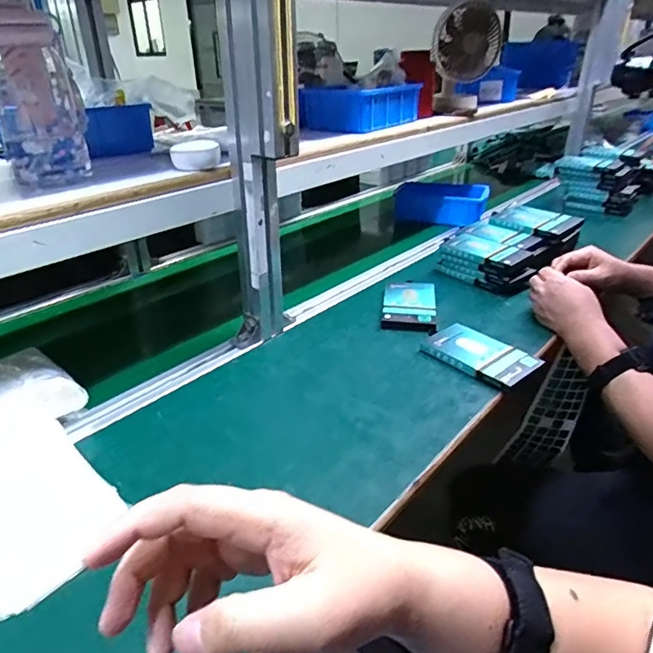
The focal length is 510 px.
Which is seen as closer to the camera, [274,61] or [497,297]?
[274,61]

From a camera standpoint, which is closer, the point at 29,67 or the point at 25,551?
the point at 25,551

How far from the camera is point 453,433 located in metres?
0.545

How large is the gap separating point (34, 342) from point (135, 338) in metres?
0.185

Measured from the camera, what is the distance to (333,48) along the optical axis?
912 mm

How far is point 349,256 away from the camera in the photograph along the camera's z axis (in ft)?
5.220

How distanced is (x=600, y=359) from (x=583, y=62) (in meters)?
0.962

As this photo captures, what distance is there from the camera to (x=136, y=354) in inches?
40.81

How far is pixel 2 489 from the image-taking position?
463 mm

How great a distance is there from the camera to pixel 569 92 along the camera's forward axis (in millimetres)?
1278

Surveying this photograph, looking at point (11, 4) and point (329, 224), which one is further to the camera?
point (329, 224)

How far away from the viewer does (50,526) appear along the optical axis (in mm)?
438

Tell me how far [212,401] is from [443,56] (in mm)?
829

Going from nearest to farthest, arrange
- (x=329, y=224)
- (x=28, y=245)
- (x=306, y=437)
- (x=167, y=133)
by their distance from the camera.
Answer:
(x=28, y=245) < (x=306, y=437) < (x=167, y=133) < (x=329, y=224)

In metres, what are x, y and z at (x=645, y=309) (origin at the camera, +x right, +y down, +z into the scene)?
(0.503, -0.027, 0.811)

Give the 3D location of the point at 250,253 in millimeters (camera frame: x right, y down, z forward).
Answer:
(-98, -94, 658)

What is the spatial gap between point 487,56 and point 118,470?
1.022m

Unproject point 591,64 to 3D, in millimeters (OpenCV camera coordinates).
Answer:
(642, -635, 1236)

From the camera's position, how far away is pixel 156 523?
0.212m

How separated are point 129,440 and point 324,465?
0.672 feet

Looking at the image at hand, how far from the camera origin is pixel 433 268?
89.2cm

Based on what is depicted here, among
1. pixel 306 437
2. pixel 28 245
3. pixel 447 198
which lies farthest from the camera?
pixel 447 198
